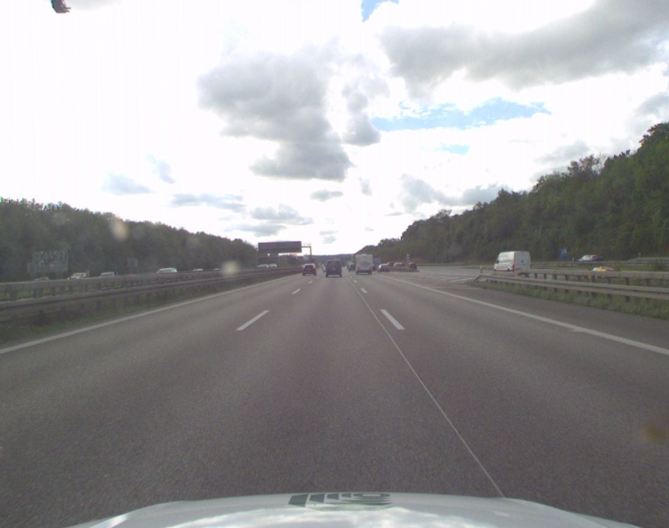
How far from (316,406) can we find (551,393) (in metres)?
2.74

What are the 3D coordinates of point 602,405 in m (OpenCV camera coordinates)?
(2.80, 1.47, 6.51)

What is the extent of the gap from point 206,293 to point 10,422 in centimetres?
2701

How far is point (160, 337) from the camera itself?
43.6 ft

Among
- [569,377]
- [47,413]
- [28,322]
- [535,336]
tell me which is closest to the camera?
[47,413]

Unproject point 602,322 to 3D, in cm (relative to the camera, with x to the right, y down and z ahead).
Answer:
(656, 142, 1522)

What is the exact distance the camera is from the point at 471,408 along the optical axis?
645 centimetres

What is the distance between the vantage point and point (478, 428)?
18.8ft

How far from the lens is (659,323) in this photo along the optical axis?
1486 centimetres

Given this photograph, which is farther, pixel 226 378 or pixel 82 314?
pixel 82 314

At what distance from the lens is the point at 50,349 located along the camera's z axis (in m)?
11.6

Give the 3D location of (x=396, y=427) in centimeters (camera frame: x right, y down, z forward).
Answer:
(56, 148, 567)

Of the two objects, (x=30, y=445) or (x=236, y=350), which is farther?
(x=236, y=350)

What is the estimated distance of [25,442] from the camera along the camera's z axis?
17.6 feet

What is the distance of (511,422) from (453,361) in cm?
358

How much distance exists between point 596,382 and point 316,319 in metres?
10.0

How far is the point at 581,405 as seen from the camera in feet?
21.3

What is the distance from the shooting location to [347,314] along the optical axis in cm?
1859

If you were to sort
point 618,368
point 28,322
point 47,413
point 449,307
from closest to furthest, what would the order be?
point 47,413
point 618,368
point 28,322
point 449,307

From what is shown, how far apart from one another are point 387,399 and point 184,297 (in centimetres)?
2206

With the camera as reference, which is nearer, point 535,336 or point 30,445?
point 30,445

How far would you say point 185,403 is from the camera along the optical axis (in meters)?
6.81

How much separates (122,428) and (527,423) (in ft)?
12.5
